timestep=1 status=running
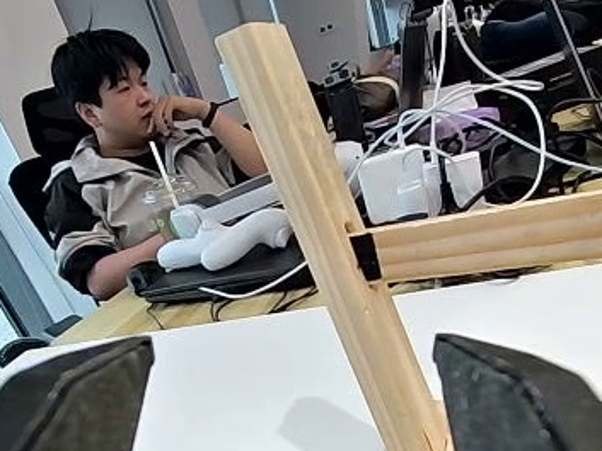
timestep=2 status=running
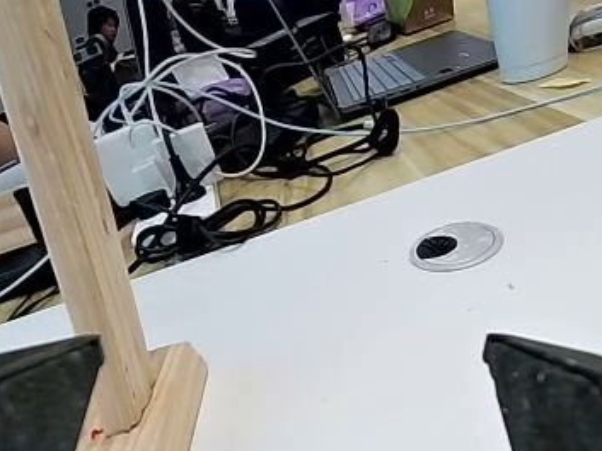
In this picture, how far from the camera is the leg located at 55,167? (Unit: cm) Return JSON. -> {"value_cm": 20.3}
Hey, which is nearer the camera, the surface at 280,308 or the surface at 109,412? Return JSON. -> {"value": "surface at 109,412"}
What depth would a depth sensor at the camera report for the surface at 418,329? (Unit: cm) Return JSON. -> {"value_cm": 27.4}
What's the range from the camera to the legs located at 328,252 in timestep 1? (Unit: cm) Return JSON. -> {"value_cm": 22.4}
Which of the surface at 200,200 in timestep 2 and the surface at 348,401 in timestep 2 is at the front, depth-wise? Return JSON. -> {"value": "surface at 348,401 in timestep 2"}
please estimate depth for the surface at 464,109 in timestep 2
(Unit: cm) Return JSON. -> {"value_cm": 61.4}
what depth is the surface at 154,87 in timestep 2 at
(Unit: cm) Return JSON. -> {"value_cm": 58.2}
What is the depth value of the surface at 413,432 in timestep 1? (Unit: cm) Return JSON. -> {"value_cm": 21.9}
